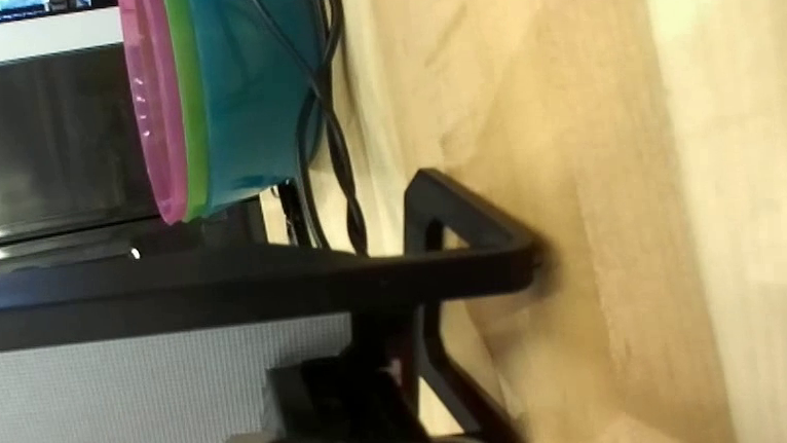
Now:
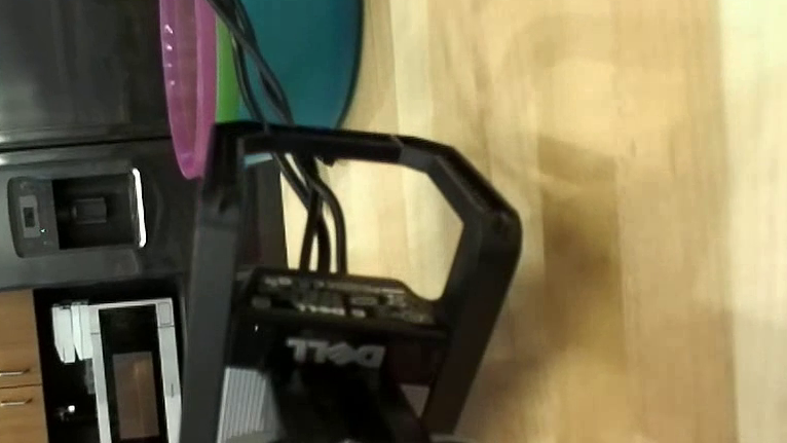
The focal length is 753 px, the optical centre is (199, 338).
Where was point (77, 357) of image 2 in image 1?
hidden
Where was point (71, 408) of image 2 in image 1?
out of view
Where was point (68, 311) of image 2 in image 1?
hidden
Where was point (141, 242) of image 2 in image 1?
hidden
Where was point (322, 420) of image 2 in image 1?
on the gripper
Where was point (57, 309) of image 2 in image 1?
hidden
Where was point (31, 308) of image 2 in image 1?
hidden
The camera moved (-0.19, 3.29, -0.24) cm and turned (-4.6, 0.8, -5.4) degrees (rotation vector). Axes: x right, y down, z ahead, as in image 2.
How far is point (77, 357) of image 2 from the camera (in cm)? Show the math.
In image 1: hidden, so can't triangulate
Depth by eye: about 249.8 cm
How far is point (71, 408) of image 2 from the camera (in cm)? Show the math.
In image 1: out of view, so can't triangulate
Depth by eye: about 254.1 cm
